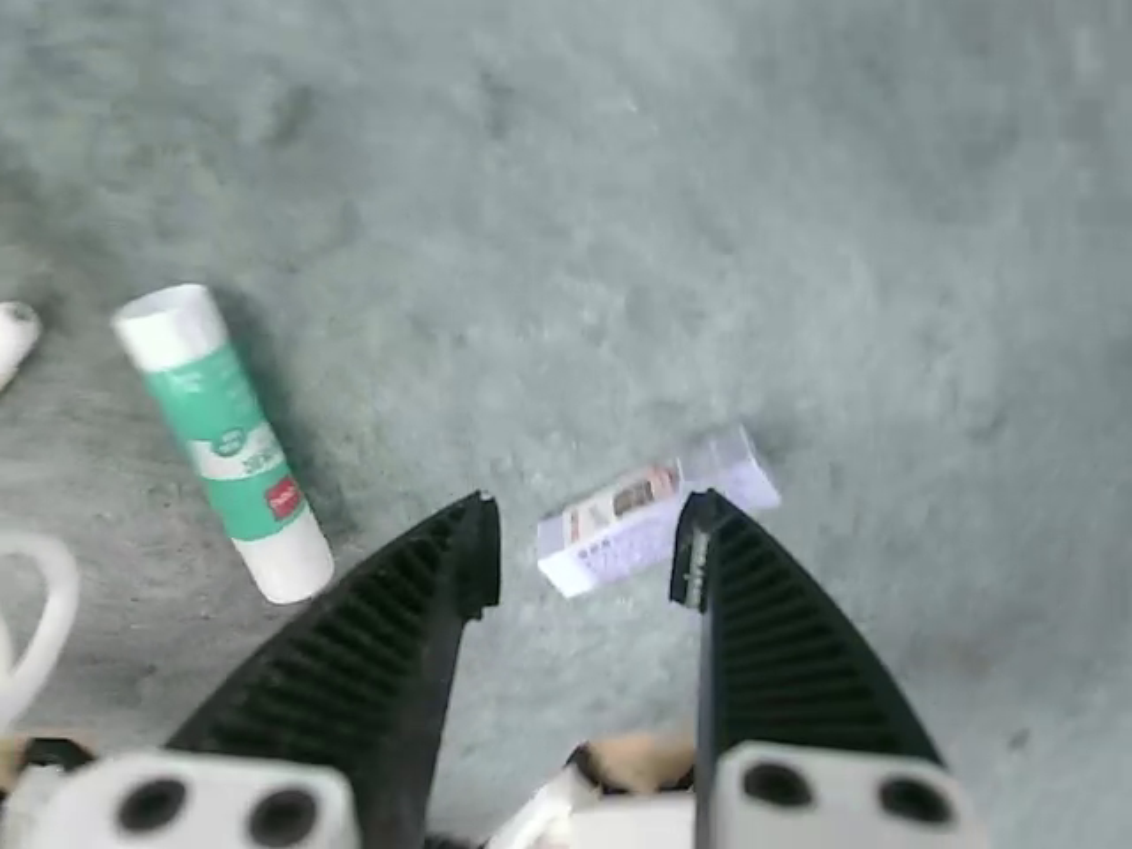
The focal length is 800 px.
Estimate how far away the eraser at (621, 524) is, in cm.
20.2
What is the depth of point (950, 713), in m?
0.24
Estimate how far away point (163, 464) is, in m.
0.20
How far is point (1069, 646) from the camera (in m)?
0.23
